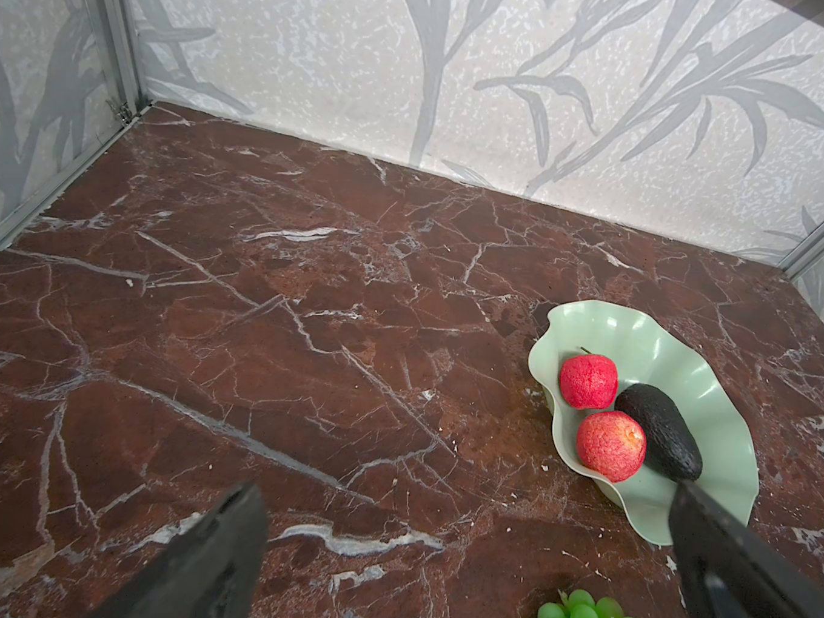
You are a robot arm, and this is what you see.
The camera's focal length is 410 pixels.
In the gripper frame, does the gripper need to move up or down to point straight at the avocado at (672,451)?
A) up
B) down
B
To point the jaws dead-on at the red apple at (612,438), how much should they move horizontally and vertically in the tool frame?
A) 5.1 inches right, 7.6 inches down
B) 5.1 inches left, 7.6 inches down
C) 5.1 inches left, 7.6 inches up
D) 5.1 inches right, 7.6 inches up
A
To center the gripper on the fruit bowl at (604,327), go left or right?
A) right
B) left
A
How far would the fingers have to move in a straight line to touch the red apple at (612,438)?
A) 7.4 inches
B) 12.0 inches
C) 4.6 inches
B
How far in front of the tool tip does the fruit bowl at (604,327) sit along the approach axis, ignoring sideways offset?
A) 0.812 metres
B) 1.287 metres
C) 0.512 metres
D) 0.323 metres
D
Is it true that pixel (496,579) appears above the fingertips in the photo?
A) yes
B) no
B
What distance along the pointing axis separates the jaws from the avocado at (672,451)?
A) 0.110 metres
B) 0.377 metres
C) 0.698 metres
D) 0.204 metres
D
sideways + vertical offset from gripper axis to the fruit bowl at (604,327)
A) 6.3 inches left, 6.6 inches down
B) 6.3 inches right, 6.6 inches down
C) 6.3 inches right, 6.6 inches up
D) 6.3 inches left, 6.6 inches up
B
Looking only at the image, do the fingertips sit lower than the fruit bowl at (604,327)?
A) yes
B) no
A
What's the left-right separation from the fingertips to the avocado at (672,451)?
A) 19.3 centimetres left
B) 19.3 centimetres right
B
